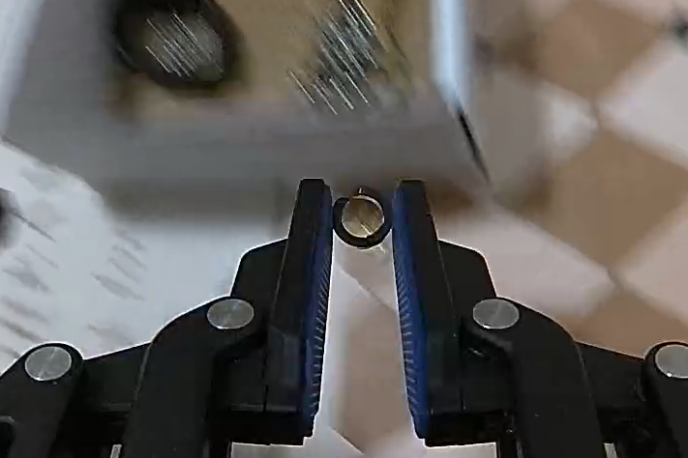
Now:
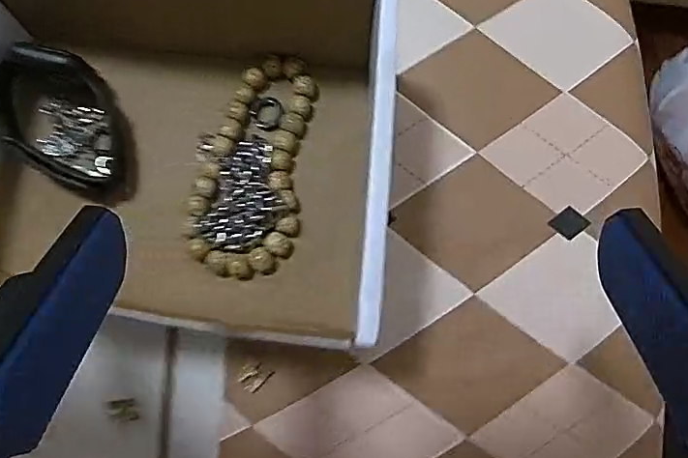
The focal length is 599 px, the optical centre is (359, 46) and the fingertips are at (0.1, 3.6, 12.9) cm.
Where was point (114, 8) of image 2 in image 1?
out of view
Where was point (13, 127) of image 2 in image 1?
[129, 50]
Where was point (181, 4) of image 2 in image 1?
out of view
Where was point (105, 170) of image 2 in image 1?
[219, 70]
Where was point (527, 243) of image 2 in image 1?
[640, 54]
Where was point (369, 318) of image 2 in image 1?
[446, 65]
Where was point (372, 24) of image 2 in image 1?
out of view
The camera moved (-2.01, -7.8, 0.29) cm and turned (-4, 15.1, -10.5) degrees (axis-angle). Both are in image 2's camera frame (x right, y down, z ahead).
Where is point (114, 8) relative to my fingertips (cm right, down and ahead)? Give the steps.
Same point in image 1: out of view, so can't triangulate
Depth: about 23.3 cm
Right of the camera: about -10.1 cm
Down from the camera: about -1.6 cm
From the fingertips = (right, down, depth) - fingertips = (-10.1, -1.6, 23.3) - (0.1, 3.6, 12.9) = (-10.2, -5.2, 10.4) cm
Is that point where the fingertips would close? no
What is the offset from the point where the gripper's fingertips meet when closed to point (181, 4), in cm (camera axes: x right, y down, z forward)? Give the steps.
Same point in image 1: out of view, so can't triangulate
Depth: about 22.5 cm
Right of the camera: about -6.9 cm
Down from the camera: about -1.6 cm
From the fingertips = (right, down, depth) - fingertips = (-6.9, -1.6, 22.5) - (0.1, 3.6, 12.9) = (-7.0, -5.2, 9.6) cm
Is that point where the fingertips would close? no
